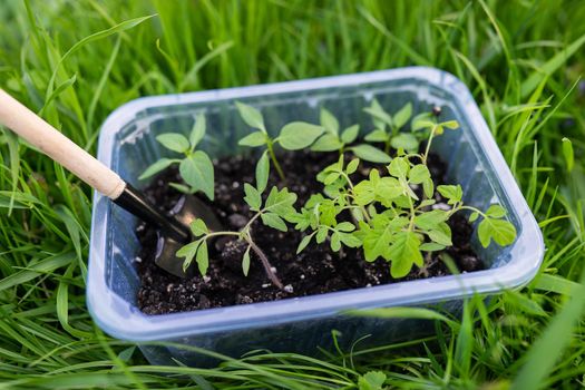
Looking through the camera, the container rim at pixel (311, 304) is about 33.4cm away.
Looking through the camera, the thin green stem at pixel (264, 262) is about 35.9cm away.
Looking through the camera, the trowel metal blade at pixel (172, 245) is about 37.5cm away.
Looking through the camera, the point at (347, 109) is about 42.5cm away.
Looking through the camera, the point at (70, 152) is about 33.2cm away.
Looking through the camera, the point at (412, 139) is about 38.8cm away.
